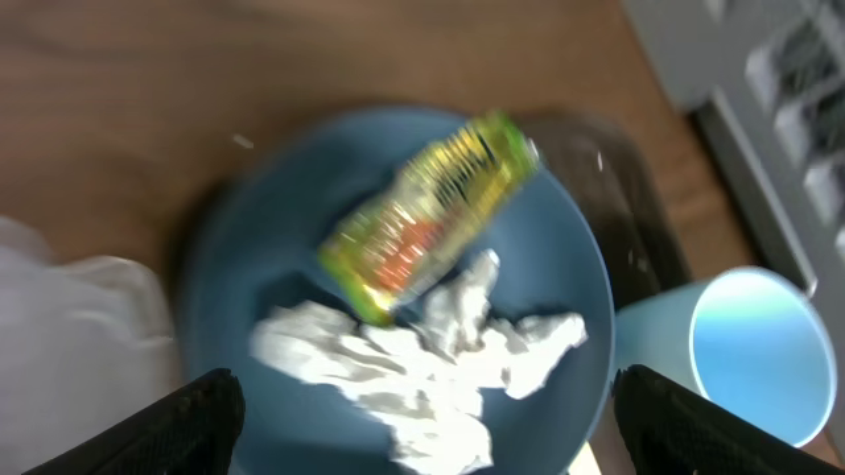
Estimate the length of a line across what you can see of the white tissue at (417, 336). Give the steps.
Actual size ≈ 9.6 cm
Opposite edges: (363, 410), (480, 253)
Size in the image = √((480 - 363)² + (410 - 253)²) = 196 px
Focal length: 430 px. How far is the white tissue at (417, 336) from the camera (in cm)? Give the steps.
Depth = focal length × actual size / size in the image = 430 × 9.6 / 196 = 21.1 cm
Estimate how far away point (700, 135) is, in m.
0.324
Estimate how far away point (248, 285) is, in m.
0.223
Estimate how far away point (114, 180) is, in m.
0.234
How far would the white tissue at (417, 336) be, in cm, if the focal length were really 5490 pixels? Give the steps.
Depth = focal length × actual size / size in the image = 5490 × 9.6 / 196 = 268.9 cm
